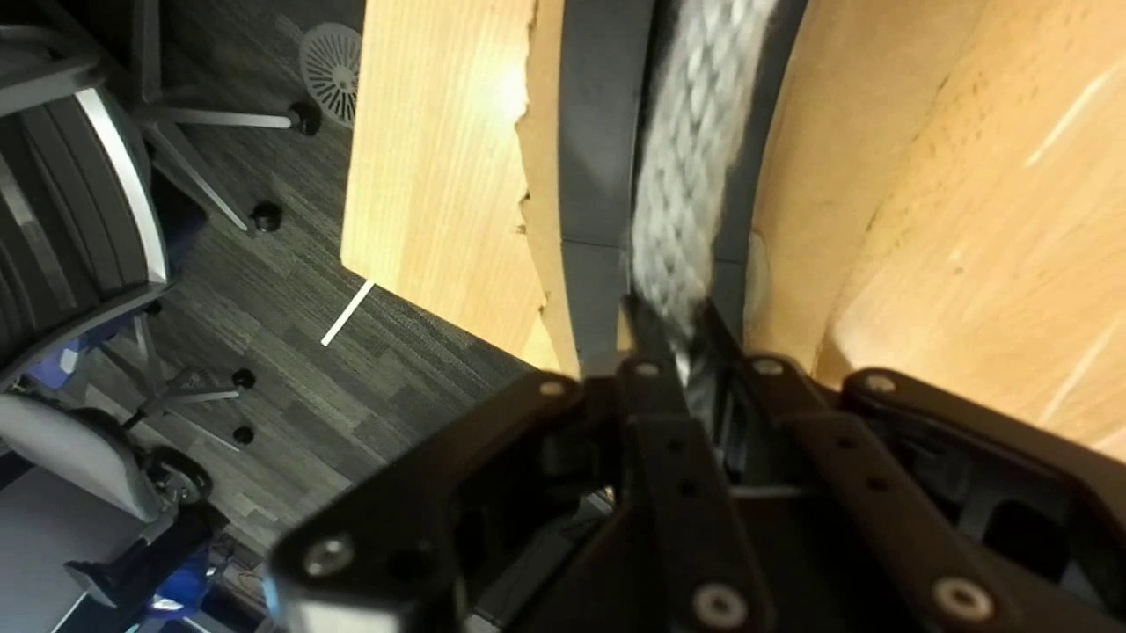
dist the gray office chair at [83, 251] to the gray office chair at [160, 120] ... 39cm
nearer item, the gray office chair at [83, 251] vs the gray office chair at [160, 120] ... The gray office chair at [83, 251]
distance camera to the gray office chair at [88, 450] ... 189cm
